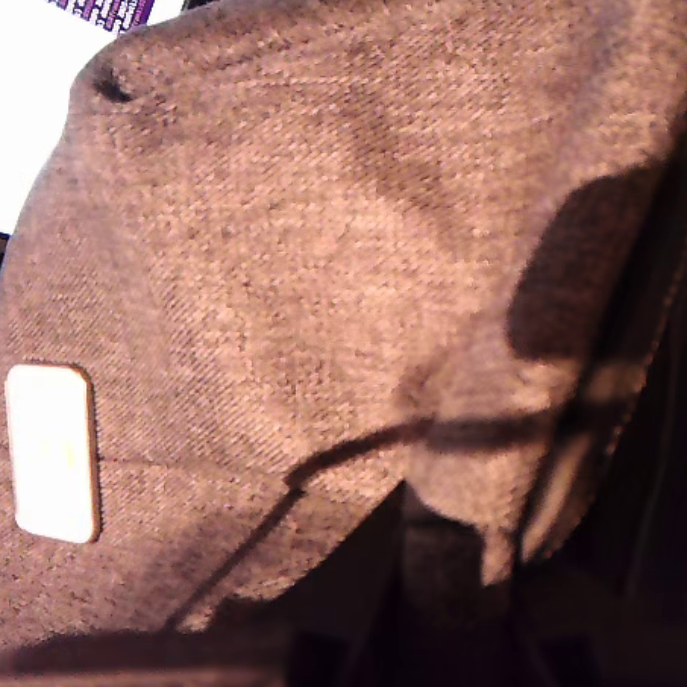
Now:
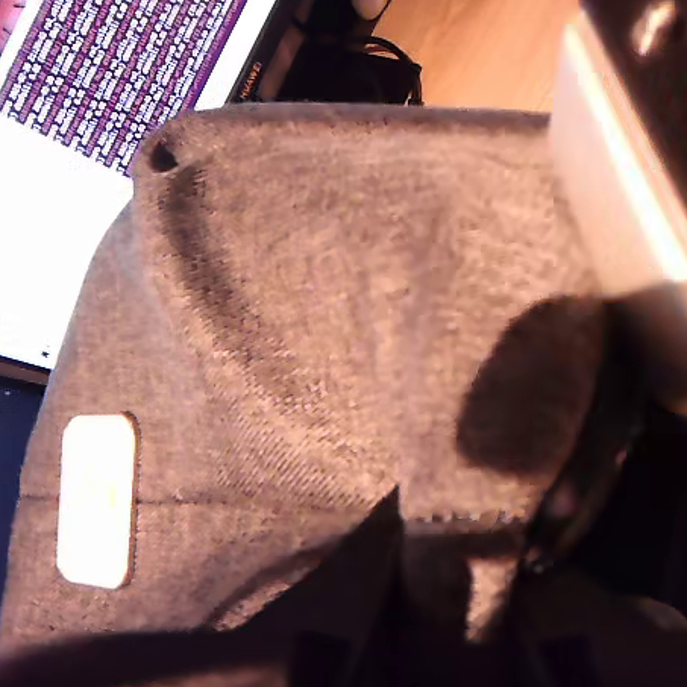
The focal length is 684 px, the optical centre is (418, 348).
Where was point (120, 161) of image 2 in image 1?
[99, 13]
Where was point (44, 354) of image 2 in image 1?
hidden
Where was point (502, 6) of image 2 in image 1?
out of view
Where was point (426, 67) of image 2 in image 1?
out of view
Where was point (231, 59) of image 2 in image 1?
out of view
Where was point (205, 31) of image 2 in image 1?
out of view
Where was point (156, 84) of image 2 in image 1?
out of view
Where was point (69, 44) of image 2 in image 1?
out of view
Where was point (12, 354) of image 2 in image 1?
[12, 230]
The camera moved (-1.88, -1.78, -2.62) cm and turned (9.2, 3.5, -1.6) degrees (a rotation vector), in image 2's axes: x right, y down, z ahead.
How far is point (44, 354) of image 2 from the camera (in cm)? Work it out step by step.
Match in image 1: hidden, so can't triangulate
Estimated depth ≈ 51.2 cm
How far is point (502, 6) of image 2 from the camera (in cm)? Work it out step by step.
Match in image 1: out of view, so can't triangulate
Estimated depth ≈ 55.2 cm
